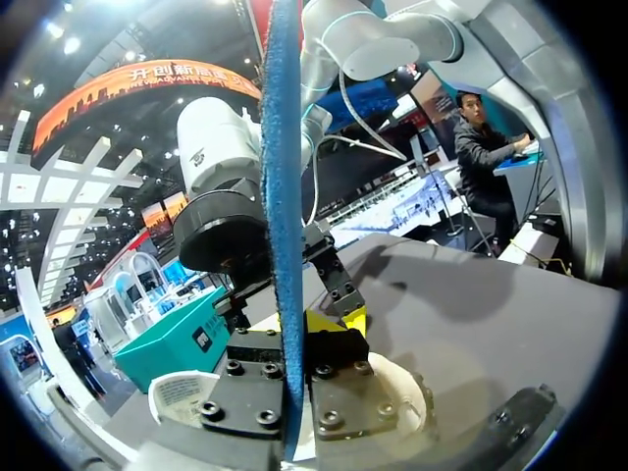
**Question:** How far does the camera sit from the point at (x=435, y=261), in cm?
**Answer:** Around 37.4 cm.

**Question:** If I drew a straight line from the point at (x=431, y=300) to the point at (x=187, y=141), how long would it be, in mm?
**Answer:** That's roughly 409 mm.

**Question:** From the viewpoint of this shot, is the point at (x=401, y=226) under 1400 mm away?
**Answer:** no

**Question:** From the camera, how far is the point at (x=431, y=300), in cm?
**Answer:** Estimated at 27.6 cm.

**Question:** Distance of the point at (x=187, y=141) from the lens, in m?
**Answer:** 0.199 m or so.

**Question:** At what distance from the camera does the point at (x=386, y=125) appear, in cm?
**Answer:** About 246.2 cm.

